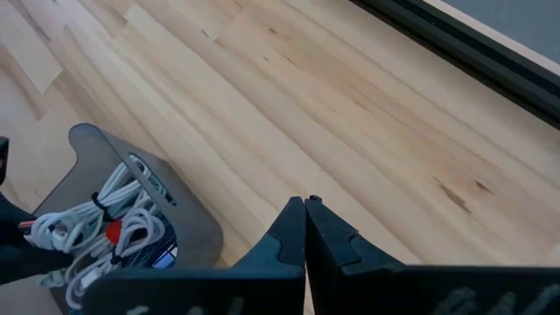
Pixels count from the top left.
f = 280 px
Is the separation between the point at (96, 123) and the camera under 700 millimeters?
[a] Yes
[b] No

[a]

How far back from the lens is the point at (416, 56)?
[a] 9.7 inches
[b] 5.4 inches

[a]

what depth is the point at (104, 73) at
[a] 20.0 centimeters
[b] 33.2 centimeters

[b]

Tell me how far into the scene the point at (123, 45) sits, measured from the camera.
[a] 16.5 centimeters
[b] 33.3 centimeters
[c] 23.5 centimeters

[b]

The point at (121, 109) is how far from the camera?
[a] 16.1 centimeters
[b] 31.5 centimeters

[b]

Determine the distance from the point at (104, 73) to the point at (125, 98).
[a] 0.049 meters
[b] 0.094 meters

[a]

